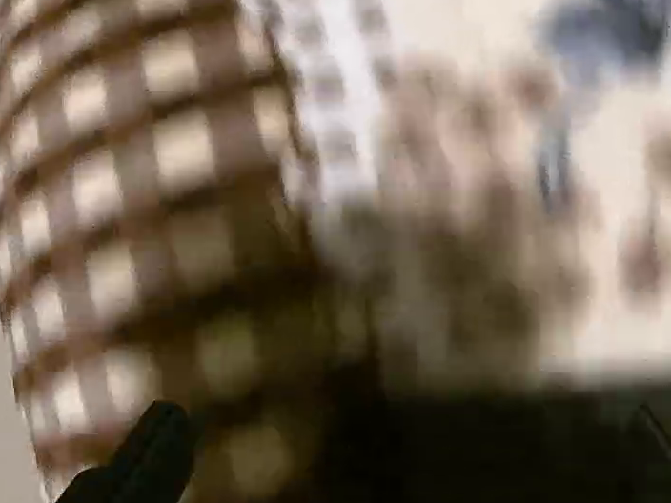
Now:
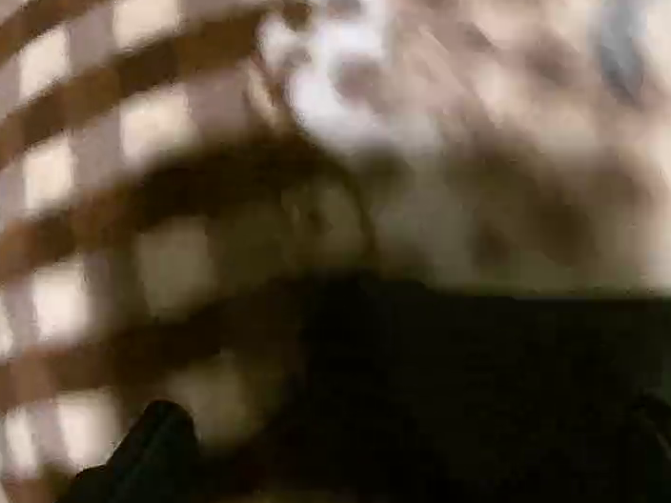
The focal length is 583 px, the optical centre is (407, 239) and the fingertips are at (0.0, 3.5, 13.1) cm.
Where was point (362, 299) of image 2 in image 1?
[365, 379]
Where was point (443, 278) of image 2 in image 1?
[425, 364]
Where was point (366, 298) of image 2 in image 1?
[368, 377]
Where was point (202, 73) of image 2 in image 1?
[236, 198]
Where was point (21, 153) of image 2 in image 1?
[82, 259]
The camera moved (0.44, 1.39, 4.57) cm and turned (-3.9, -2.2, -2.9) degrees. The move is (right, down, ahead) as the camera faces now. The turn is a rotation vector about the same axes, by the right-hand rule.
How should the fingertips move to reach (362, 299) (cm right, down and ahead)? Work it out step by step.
Match in image 1: (365, 379)
Lens distortion: too large to triangulate
Depth by eye ≈ 13.9 cm
Right of the camera = (x − centre x) × depth ÷ focal length = (362 − 407) × 13.9 ÷ 583 = -1.1 cm
Down from the camera = (y − centre y) × depth ÷ focal length = (299 − 239) × 13.9 ÷ 583 = 1.4 cm
Offset = (right, down, depth) − fingertips = (-1.1, 1.4, 13.9) − (0.0, 3.5, 13.1) = (-1.1, -2.1, 0.8) cm
Between the fingers? maybe
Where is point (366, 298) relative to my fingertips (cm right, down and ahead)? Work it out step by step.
Match in image 1: (368, 377)
Lens distortion: too large to triangulate
Depth by eye ≈ 13.9 cm
Right of the camera = (x − centre x) × depth ÷ focal length = (366 − 407) × 13.9 ÷ 583 = -1.0 cm
Down from the camera = (y − centre y) × depth ÷ focal length = (298 − 239) × 13.9 ÷ 583 = 1.4 cm
Offset = (right, down, depth) − fingertips = (-1.0, 1.4, 13.9) − (0.0, 3.5, 13.1) = (-1.0, -2.1, 0.8) cm
Between the fingers? maybe
